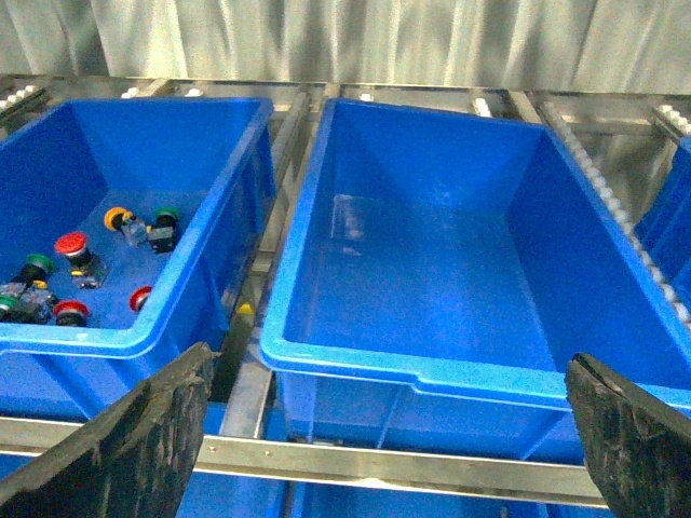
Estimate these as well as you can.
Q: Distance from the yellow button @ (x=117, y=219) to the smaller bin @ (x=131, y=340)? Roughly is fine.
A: 0.42 m
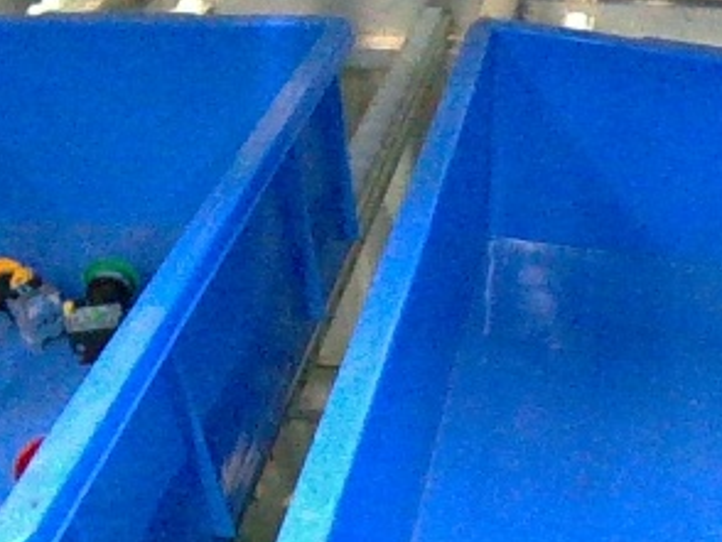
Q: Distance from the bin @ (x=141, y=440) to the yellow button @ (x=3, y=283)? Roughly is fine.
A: 0.34 m
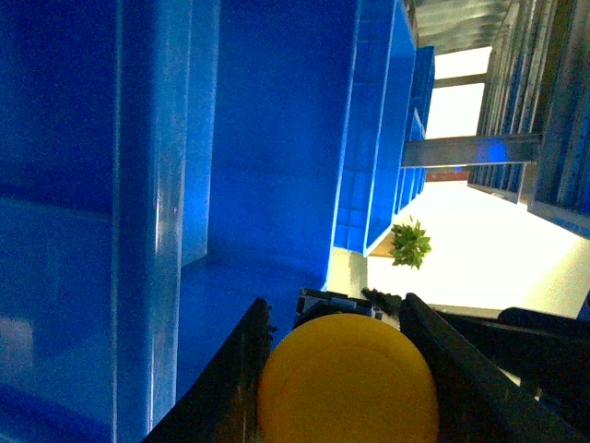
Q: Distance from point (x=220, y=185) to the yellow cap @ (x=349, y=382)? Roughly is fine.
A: 0.41 m
